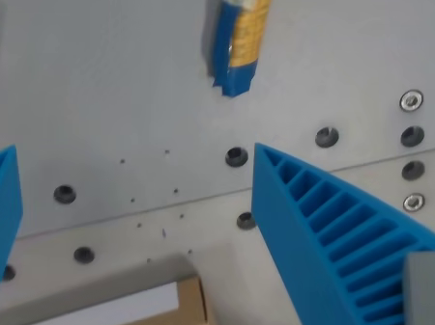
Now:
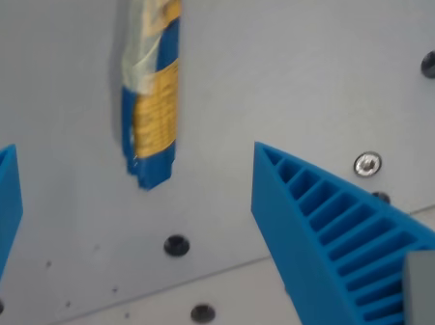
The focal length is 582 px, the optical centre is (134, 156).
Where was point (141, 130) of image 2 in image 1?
[238, 42]
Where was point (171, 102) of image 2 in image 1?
[263, 21]
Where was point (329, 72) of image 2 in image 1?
[395, 14]
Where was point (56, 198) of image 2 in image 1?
[140, 101]
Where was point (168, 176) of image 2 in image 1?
[247, 89]
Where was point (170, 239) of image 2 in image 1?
[231, 151]
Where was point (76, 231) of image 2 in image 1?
[152, 134]
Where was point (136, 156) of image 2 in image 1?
[230, 65]
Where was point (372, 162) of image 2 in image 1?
[415, 99]
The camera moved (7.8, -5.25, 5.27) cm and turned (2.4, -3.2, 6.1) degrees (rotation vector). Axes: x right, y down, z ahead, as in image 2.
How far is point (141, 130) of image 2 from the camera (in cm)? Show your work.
Match in image 1: (238, 42)
Lens distortion: small
Corrected for the turn = (238, 42) rotated by (-2.4, 3.2, -6.1) degrees = (259, 54)
Shift in x = 259 − 141 = 118 px
Pixels from centre = 259 − 134 = 125 px
Depth = (focal length × move right − pixels from centre × move ahead) ÷ shift = (582 × 7.8 − 125 × 5.27) ÷ 118 = (4539.6 − 658.75) ÷ 118 = 3880.85 ÷ 118 = 32.9 cm
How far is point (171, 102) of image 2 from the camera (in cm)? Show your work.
Match in image 1: (263, 21)
Lens distortion: small
Corrected for the turn = (263, 21) rotated by (-2.4, 3.2, -6.1) degrees = (282, 30)
Shift in x = 282 − 171 = 111 px
Pixels from centre = 282 − 134 = 148 px
Depth = (focal length × move right − pixels from centre × move ahead) ÷ shift = (582 × 7.8 − 148 × 5.27) ÷ 111 = (4539.6 − 779.96) ÷ 111 = 3759.64 ÷ 111 = 33.9 cm
